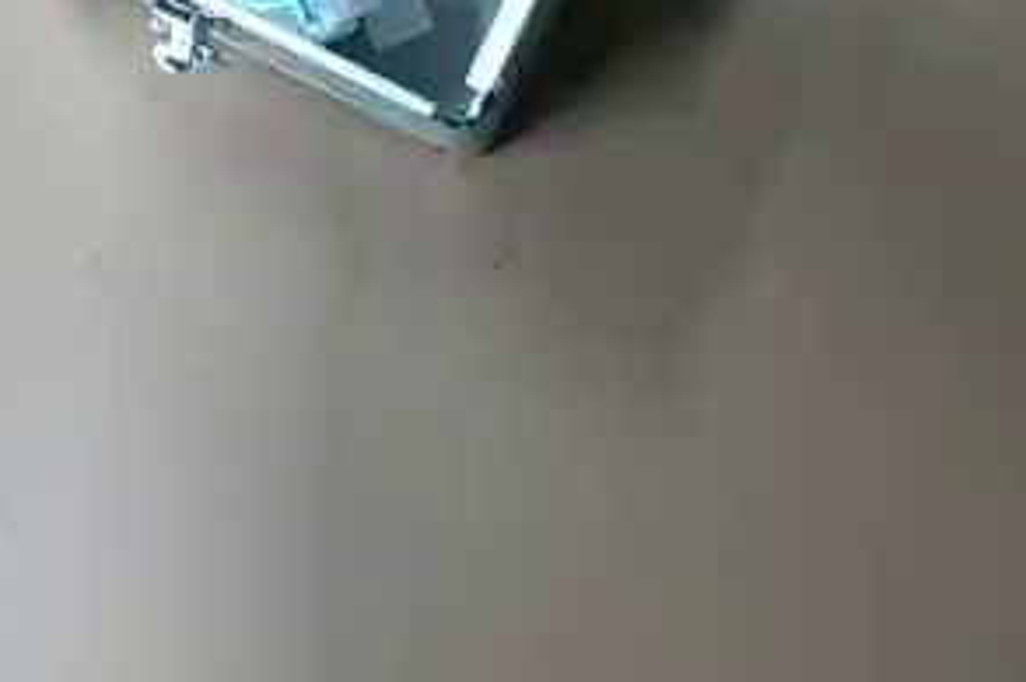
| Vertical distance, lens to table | 654 mm |
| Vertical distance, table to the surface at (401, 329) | 0 mm |
